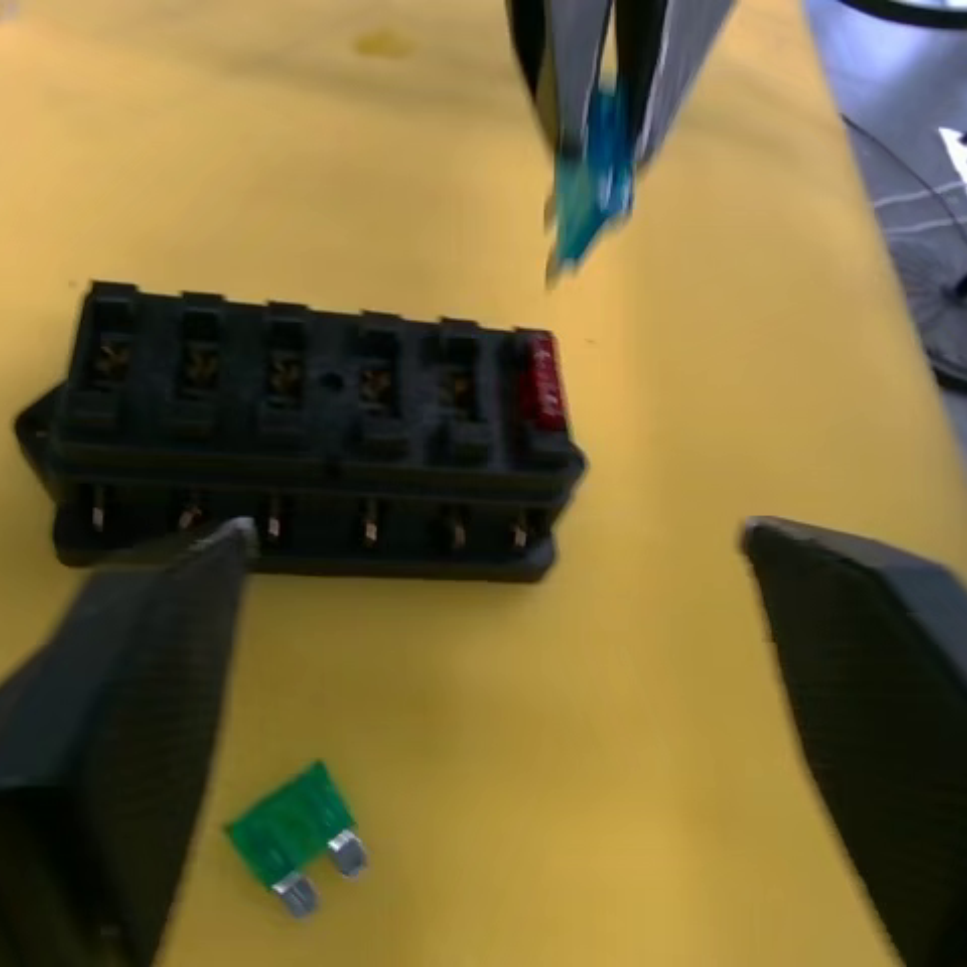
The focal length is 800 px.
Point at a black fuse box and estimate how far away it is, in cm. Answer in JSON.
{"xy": [313, 432], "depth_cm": 13.9}
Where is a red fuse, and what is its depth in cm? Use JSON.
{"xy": [540, 381], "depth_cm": 15.1}
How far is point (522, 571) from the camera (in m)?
0.155
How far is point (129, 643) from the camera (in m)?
0.065
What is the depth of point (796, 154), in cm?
26.8
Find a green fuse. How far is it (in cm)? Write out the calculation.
Pixel: (293, 837)
Edge pixels: (257, 877), (350, 809)
Apparent span = sqrt((350 - 257)**2 + (877 - 809)**2) = 115 px
Physical span ~ 1.7 cm
Depth = focal length * physical span / apparent span = 800 * 1.7 / 115 = 11.8 cm
